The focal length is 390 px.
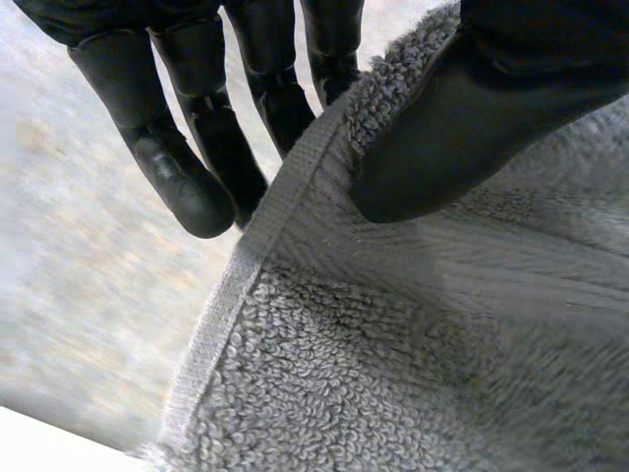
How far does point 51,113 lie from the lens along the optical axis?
494 mm

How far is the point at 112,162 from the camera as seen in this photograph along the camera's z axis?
1.722 feet

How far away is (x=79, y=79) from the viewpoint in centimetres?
50.0

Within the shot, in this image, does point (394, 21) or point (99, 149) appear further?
point (394, 21)

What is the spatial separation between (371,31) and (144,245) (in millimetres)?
496

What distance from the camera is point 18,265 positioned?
50.0 cm

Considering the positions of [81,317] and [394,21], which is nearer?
[81,317]

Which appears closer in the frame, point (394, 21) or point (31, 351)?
point (31, 351)

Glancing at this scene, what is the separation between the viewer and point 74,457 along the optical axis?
50.9 cm

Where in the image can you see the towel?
(393,355)

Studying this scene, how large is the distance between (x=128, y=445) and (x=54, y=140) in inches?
17.79

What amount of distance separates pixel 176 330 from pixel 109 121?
31.3cm

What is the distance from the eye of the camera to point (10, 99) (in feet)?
1.564

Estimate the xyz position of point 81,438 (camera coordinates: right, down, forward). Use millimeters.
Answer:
(-332, 282, 542)

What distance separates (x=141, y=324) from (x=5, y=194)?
0.791ft

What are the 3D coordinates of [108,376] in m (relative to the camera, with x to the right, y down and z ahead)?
(-0.300, 0.199, 0.556)

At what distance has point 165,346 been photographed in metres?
0.579

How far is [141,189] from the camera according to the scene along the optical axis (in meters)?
0.541
